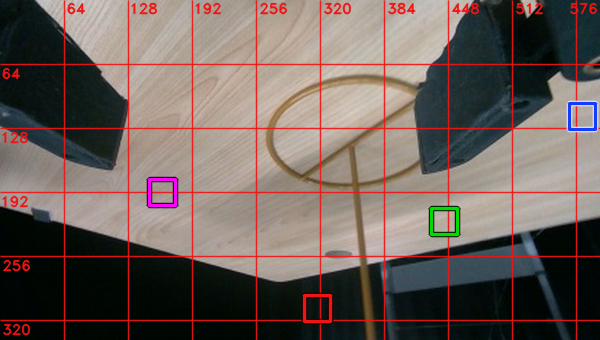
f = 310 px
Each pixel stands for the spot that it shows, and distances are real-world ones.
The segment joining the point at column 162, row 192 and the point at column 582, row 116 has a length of 43cm.
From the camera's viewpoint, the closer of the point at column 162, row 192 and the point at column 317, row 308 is the point at column 162, row 192.
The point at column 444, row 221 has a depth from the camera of 43cm.
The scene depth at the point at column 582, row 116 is 25cm.
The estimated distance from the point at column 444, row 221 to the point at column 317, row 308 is 235cm.
